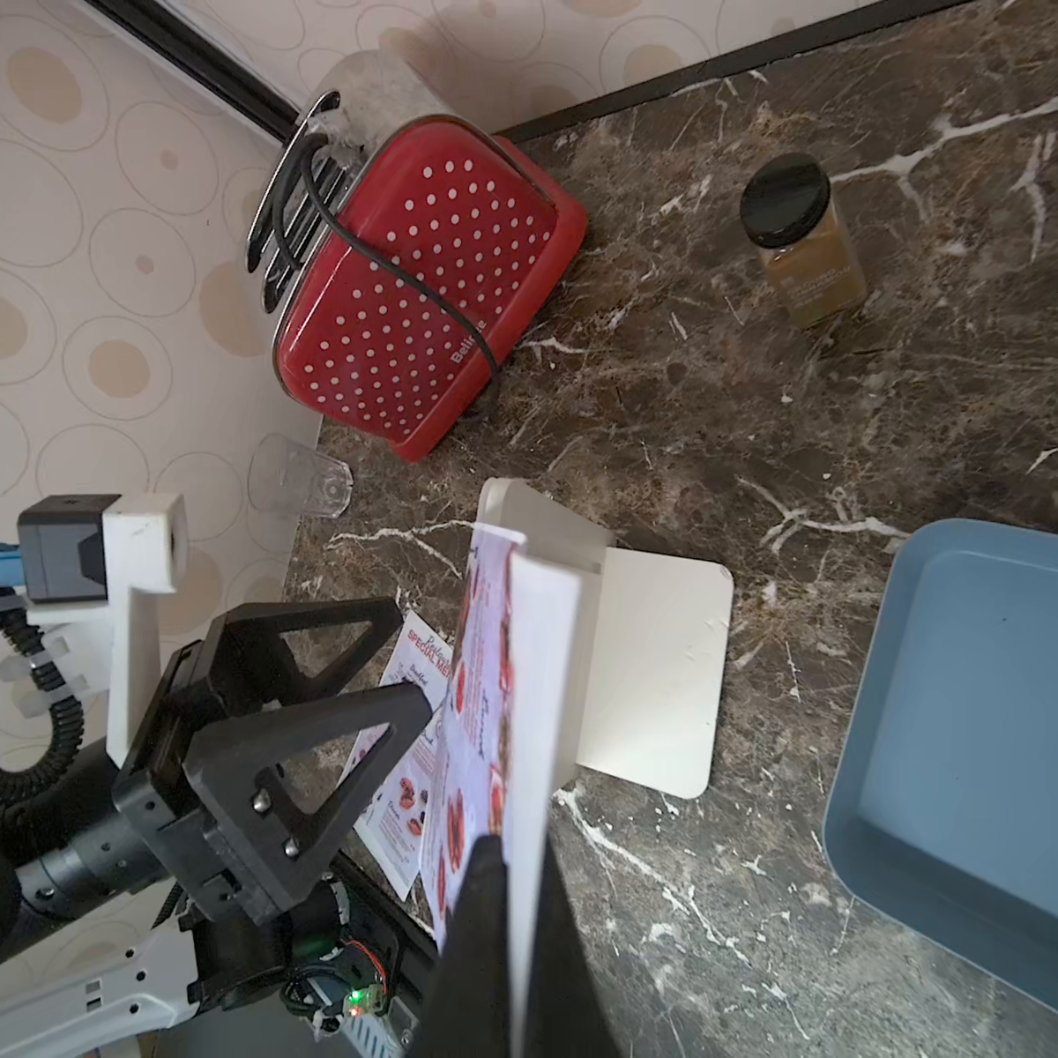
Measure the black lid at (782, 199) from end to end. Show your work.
Physical size: about 4.4 cm
Edge pixels: (762, 167), (806, 235)
Size in pixels = sqrt((806 - 762)^2 + (235 - 167)^2) = 81 px
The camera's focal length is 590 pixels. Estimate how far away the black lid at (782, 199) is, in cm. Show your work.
Distance = focal length * physical size / size in pixels = 590 * 4.4 / 81 = 32.0 cm
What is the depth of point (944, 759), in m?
0.31
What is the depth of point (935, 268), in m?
0.35
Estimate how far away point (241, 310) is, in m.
0.74
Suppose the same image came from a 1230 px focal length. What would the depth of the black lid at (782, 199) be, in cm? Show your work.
Distance = focal length * physical size / size in pixels = 1230 * 4.4 / 81 = 66.8 cm
